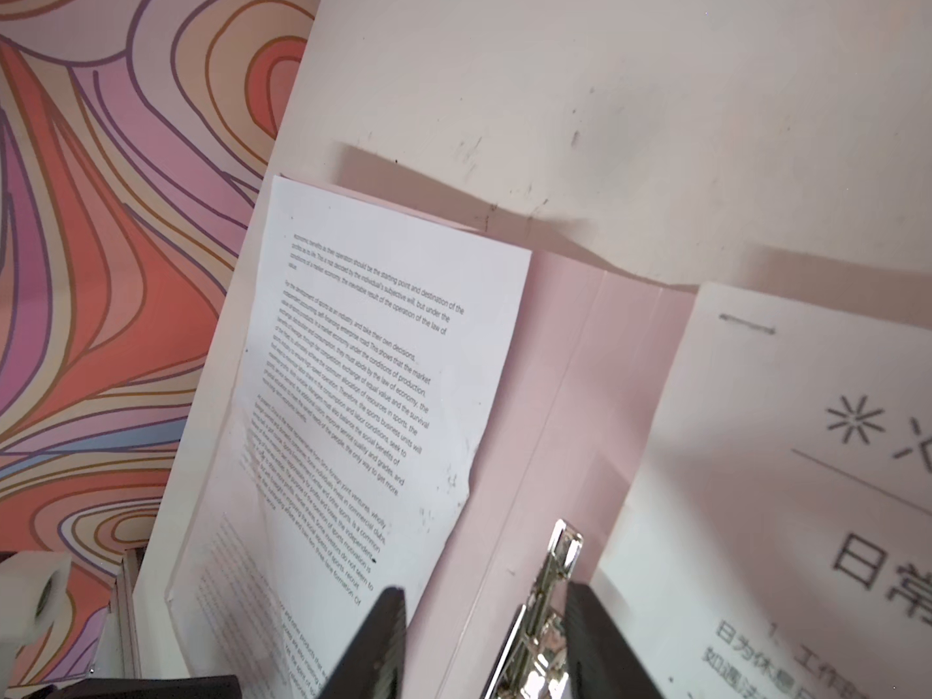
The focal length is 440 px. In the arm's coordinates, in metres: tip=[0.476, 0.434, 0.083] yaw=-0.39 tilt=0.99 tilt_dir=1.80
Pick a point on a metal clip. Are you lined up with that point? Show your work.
Metal clip: pixel (544, 620)
Spot straight below the gripper: (606, 573)
Error right in the picture: about -0.025 m
Error up in the picture: about -0.017 m
Picture right, in the arm's axes = (cos(yaw), sin(yaw)) = (cos(-0.39), sin(-0.39)) = (0.925, -0.380)
Picture up, in the arm's axes = (-sin(yaw), cos(yaw)) = (0.380, 0.925)
Move = error right * picture right + error up * picture up = -0.025 * (0.925, -0.380) + (-0.017) * (0.380, 0.925) = (-0.030, -0.006) m
Goal = tip + move = (0.476, 0.434) + (-0.030, -0.006) = (0.446, 0.428) m
Distance to move = sqrt((-0.030)^2 + (-0.006)^2) = 0.031 m
Lined up (within 0.02 m)? 0.031 >= 0.02, so no
